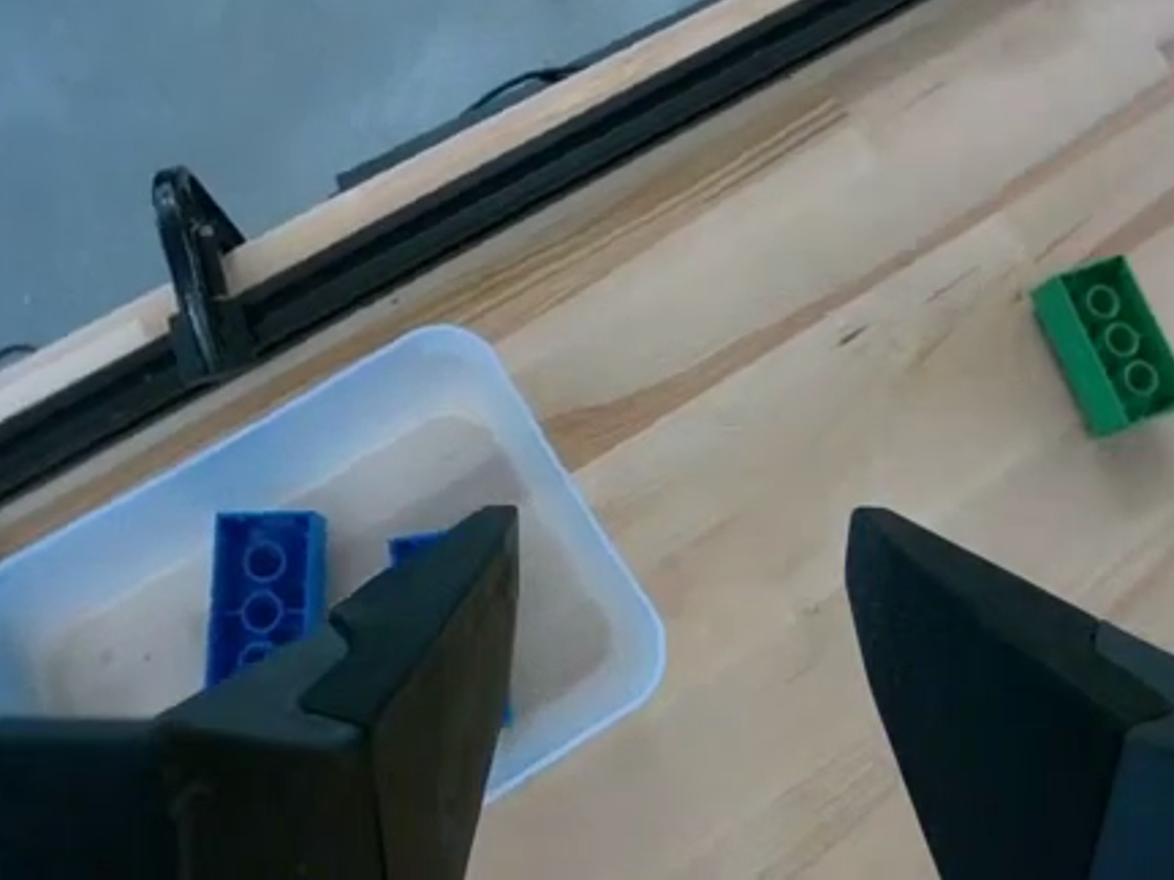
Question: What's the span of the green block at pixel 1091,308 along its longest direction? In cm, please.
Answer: ~6.4 centimeters

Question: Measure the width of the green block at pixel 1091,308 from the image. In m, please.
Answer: ~0.038 meters

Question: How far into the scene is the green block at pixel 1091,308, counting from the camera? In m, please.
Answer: ~0.336 meters

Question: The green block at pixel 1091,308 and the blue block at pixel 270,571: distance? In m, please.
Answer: ~0.315 meters

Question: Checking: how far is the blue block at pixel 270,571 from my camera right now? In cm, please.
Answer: ~29.4 centimeters

